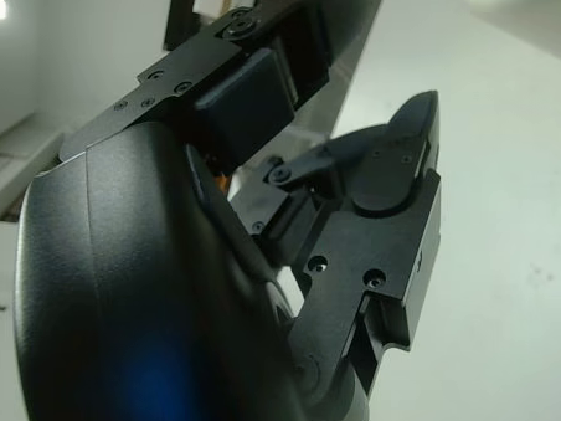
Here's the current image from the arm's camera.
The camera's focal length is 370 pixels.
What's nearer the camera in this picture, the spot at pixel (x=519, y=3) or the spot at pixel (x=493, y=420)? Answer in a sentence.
The spot at pixel (x=519, y=3) is nearer the lens.
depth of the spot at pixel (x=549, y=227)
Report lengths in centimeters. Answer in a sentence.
The depth is 27.0 centimeters.
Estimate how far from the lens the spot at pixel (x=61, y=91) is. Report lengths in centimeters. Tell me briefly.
Depth: 423.1 centimeters.
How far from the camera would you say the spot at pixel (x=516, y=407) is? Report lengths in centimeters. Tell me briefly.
About 26.2 centimeters from the camera.
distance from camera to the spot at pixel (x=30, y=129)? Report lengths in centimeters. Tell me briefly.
Approximately 431.4 centimeters.
